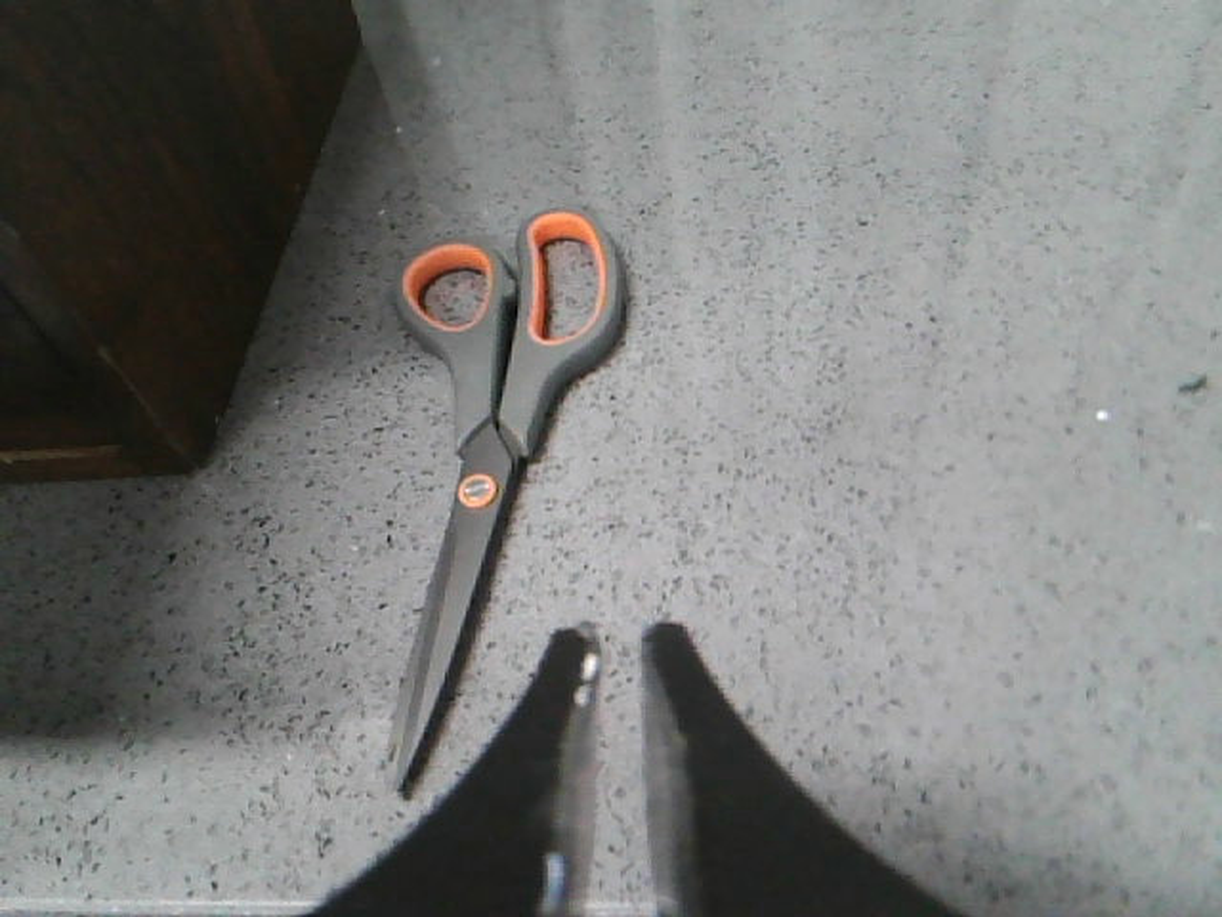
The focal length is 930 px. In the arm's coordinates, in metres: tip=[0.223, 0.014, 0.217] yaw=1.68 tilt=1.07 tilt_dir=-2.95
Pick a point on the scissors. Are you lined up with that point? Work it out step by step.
Scissors: at (487, 449)
Going straight down, the gripper lands at: (703, 913)
Offset right in the picture ≈ -0.051 m
Offset up in the picture ≈ 0.123 m
Picture right, in the arm's axes = (cos(yaw), sin(yaw)) = (cos(1.68), sin(1.68)) = (-0.109, 0.994)
Picture up, in the arm's axes = (-sin(yaw), cos(yaw)) = (-0.994, -0.109)
Move = offset right · picture right + offset up · picture up = -0.051 · (-0.109, 0.994) + 0.123 · (-0.994, -0.109) = (-0.117, -0.064) m
Target = tip + move = (0.223, 0.014) + (-0.117, -0.064) = (0.106, -0.050) m
Distance to move = √((-0.117)² + (-0.064)²) = 0.133 m
Lined up (within 0.02 m)? 0.133 ≥ 0.02, so no
